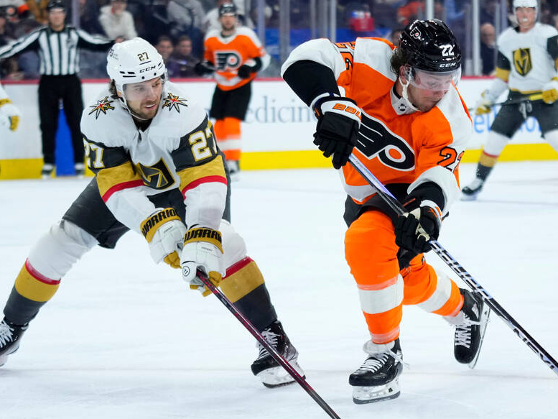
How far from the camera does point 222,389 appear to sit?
17.3 feet

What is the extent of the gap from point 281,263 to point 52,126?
28.4 ft

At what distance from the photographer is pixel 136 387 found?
531 cm

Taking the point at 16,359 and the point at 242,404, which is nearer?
the point at 242,404

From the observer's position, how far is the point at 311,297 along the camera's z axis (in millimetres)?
7686

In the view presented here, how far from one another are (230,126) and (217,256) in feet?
41.5

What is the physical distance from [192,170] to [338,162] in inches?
15.4

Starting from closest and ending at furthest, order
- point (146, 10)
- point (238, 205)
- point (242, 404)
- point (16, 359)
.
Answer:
point (242, 404) → point (16, 359) → point (238, 205) → point (146, 10)

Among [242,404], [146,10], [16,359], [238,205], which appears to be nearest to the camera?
[242,404]

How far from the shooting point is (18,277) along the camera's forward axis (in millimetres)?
5718

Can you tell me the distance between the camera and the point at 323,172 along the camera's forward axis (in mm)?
18931

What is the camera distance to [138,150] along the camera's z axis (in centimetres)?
533

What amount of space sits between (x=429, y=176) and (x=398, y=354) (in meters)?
0.43

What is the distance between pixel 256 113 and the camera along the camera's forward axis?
63.4ft

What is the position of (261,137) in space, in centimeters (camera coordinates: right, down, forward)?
(-15, -65, 1944)

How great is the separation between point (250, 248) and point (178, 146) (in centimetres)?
493

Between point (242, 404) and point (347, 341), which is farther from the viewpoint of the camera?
point (347, 341)

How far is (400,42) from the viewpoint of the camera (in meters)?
5.22

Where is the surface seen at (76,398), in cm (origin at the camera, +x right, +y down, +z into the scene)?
(-48, 45, 511)

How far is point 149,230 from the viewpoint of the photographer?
5.09m

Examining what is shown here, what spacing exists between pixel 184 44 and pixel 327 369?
555 inches

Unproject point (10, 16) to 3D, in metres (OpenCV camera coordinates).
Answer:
(-2.26, -1.62, 18.21)

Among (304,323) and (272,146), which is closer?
(304,323)
